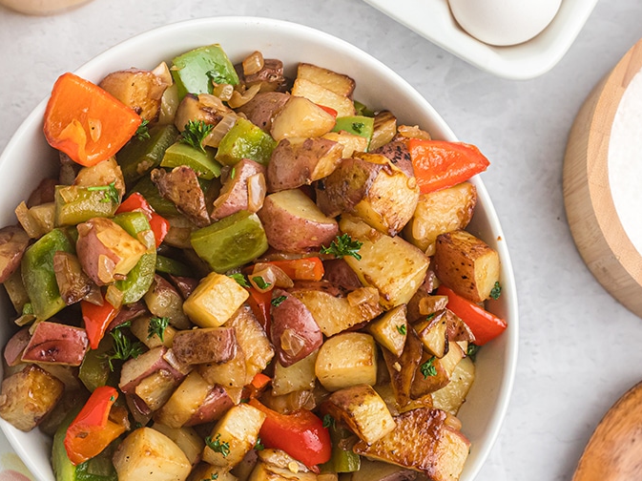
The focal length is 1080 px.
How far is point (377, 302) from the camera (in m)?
0.376
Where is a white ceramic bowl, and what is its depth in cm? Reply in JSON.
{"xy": [489, 360], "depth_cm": 40.9}
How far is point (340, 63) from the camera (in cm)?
41.5
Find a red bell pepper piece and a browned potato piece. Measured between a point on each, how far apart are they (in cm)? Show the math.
Red bell pepper piece: pixel (87, 121), depth ≈ 38.1 cm
Browned potato piece: pixel (424, 445), depth ≈ 38.4 cm
Difference across the image ≈ 16.5 cm
Depth difference = 38.4 − 38.1 = 0.3 cm
Total distance = √(difference across the image² + depth difference²) = √(16.5² + 0.3²) = 16.5 cm
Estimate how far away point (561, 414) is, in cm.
49.4
